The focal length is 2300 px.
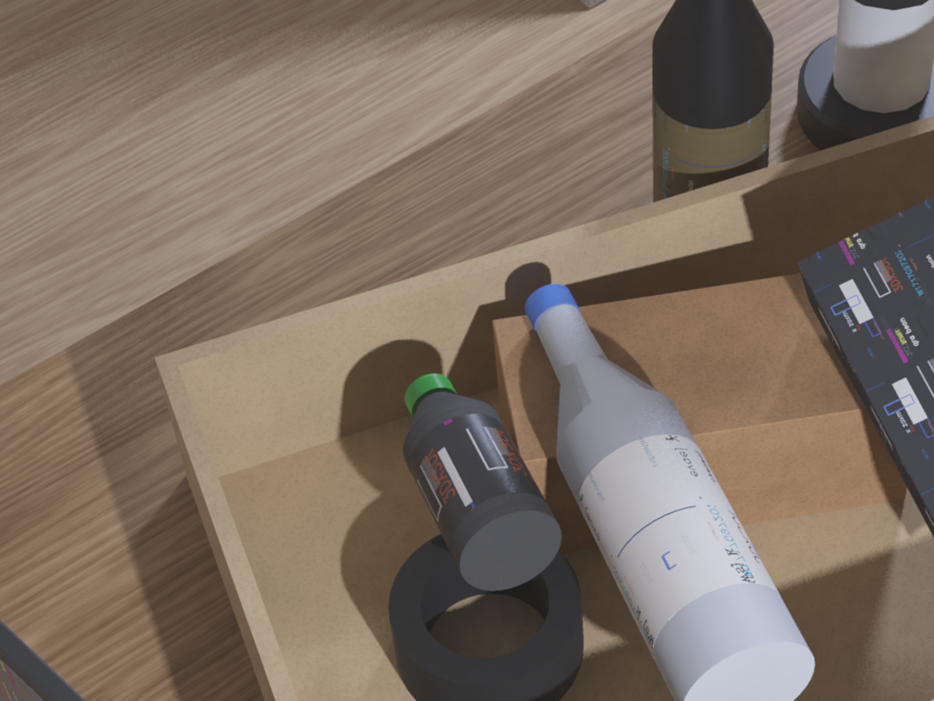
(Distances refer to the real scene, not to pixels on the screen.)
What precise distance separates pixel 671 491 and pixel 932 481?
0.15 metres

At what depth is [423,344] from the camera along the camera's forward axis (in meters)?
1.46

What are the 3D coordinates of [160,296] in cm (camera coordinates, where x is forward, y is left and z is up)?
(159.0, 21.1, 3.7)

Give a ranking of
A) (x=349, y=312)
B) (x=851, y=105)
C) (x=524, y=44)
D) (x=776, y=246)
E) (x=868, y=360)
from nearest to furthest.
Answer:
(x=868, y=360) → (x=349, y=312) → (x=776, y=246) → (x=851, y=105) → (x=524, y=44)

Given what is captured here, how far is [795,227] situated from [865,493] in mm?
188

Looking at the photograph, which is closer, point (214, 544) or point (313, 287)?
point (214, 544)

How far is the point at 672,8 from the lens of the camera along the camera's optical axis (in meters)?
1.42

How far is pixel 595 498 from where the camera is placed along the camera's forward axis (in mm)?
1281

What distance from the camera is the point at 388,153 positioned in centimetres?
278.3

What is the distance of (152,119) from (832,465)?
1615mm

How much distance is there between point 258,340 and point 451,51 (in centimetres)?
153.8

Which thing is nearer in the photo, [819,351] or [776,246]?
[819,351]

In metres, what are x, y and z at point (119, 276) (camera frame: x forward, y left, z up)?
(2.683, 0.405, 0.086)

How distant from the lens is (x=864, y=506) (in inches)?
56.47

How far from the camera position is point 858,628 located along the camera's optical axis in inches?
54.26

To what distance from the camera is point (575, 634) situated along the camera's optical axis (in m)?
1.34

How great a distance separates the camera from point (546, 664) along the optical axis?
1321mm
